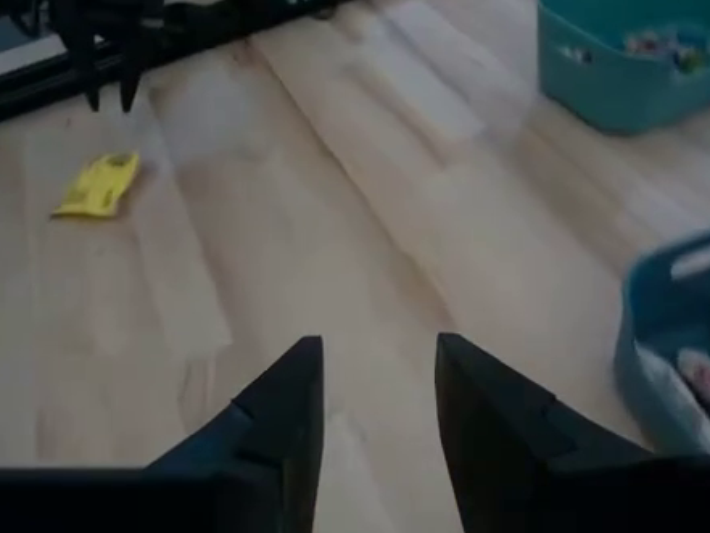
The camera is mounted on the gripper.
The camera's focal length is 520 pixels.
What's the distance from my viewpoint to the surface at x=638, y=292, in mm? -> I'd estimate 276 mm.
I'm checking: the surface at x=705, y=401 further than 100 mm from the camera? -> yes
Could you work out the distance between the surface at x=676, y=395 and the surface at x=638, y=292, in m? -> Roughly 0.060 m in a straight line.
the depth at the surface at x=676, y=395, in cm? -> The surface at x=676, y=395 sits about 28.4 cm away.
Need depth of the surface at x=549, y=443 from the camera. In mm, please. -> Close to 64 mm.
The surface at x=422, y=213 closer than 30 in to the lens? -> yes
